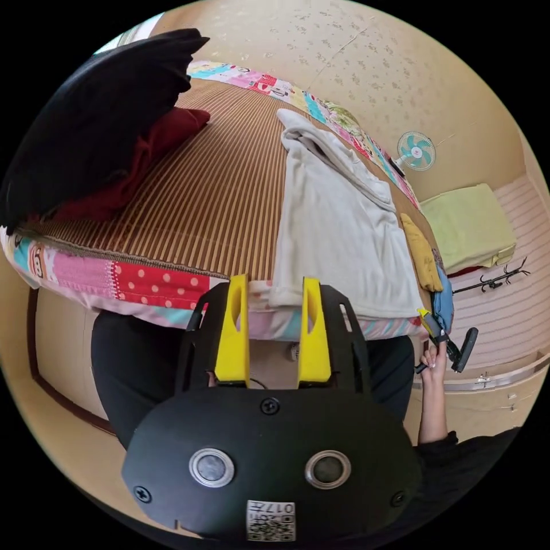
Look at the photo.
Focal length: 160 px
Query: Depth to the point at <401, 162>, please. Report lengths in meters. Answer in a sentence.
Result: The point at <401, 162> has a depth from the camera of 1.19 meters.
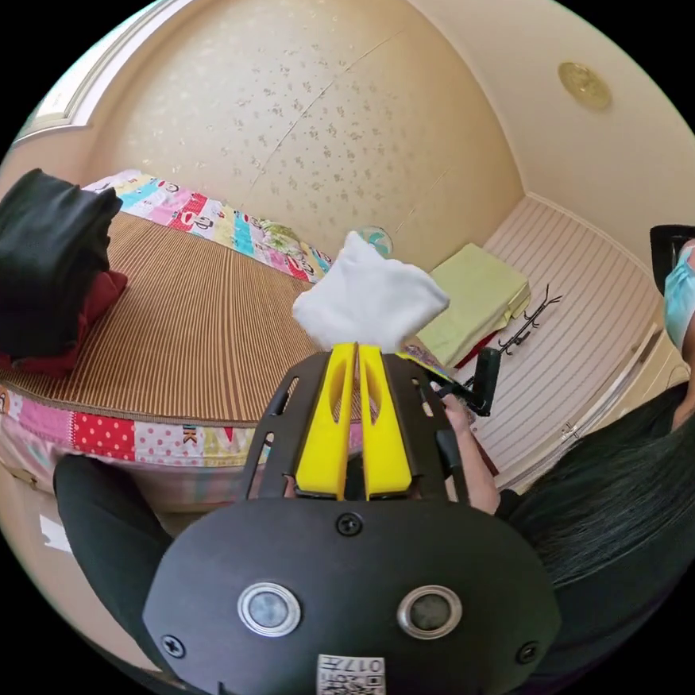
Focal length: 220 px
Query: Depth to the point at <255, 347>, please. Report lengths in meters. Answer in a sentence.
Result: The point at <255, 347> has a depth from the camera of 0.66 meters.
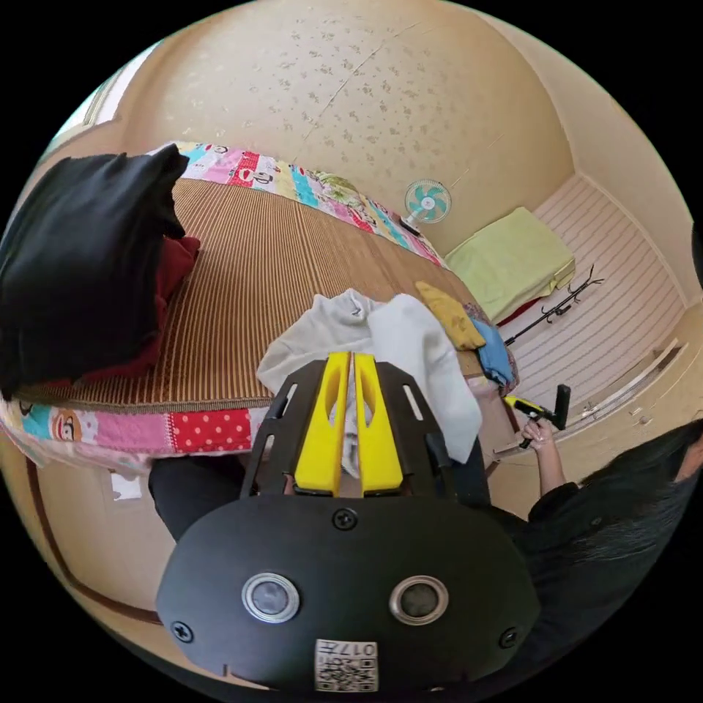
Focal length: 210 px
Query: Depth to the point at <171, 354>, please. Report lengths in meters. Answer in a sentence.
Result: The point at <171, 354> has a depth from the camera of 0.29 meters.
